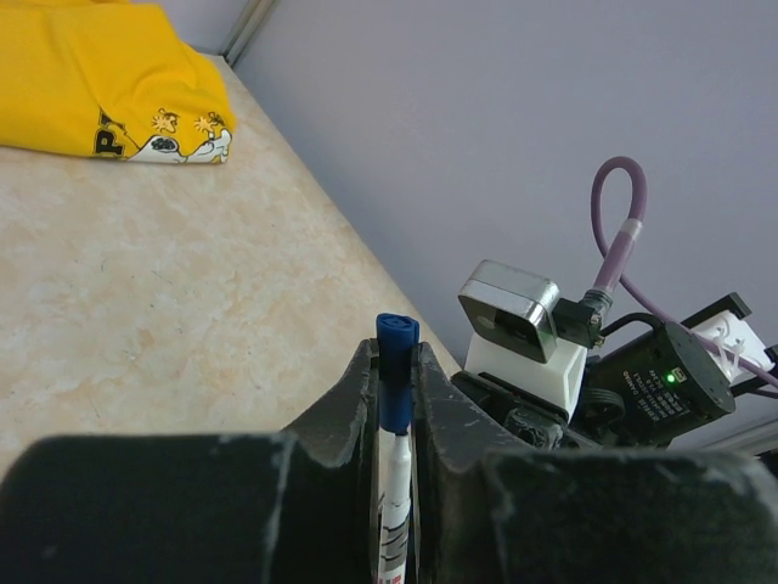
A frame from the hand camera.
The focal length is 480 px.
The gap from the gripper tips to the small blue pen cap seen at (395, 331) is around 0.013 metres.
